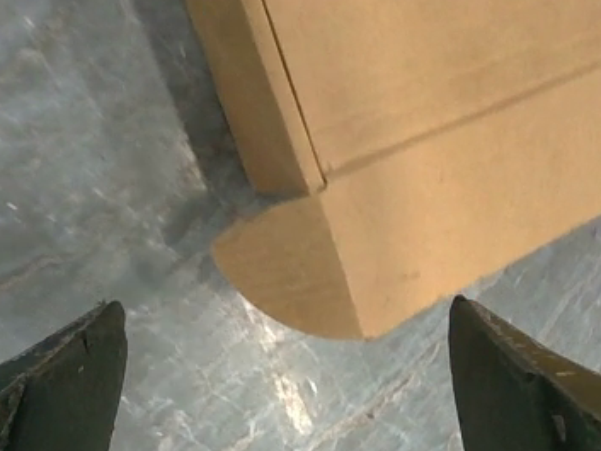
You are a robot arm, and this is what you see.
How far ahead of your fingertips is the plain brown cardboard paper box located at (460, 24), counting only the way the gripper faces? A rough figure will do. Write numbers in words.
nine centimetres
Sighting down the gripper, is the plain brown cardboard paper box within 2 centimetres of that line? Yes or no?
no
